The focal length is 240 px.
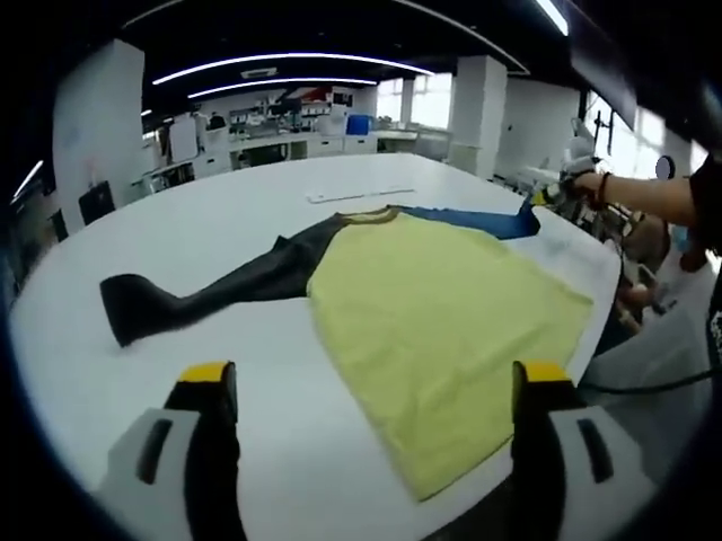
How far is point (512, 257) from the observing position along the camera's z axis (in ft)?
1.213

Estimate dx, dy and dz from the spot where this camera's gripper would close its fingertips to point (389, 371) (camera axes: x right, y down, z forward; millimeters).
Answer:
(19, 45, 78)

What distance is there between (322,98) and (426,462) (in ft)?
24.071

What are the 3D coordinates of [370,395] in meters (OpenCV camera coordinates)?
(-0.001, 0.110, 0.182)

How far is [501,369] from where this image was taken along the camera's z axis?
20.1cm

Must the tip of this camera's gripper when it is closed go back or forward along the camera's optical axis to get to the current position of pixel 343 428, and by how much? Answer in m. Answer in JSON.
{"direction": "forward", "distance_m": 0.032}

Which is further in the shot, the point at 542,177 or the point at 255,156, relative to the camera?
the point at 255,156

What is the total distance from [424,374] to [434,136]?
2.940 metres

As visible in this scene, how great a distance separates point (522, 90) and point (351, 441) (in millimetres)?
5816

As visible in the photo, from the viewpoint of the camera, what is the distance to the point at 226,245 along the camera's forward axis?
0.368 metres

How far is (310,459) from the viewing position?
0.433 feet

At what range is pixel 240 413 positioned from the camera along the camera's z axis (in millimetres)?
153

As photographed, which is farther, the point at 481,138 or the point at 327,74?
the point at 327,74

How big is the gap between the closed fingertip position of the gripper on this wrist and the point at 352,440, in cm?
8.9

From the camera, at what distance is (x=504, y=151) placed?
4.168m

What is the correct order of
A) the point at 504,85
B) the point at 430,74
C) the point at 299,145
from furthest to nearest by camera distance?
the point at 430,74 > the point at 504,85 > the point at 299,145

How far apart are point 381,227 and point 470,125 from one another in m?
4.550

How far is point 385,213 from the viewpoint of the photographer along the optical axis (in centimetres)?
47.6

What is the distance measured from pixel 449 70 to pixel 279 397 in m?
6.431

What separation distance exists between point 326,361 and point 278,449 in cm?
9.7

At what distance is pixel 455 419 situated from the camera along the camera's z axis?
0.162m

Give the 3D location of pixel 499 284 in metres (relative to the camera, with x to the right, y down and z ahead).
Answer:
(0.184, 0.027, 0.310)

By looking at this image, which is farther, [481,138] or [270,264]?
[481,138]

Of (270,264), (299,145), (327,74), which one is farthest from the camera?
(327,74)

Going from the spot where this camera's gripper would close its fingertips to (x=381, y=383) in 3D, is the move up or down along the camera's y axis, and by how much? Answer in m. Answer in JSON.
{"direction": "down", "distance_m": 0.053}

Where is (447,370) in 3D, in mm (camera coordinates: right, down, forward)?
(71, 99, 204)

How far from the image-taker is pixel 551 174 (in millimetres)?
1925
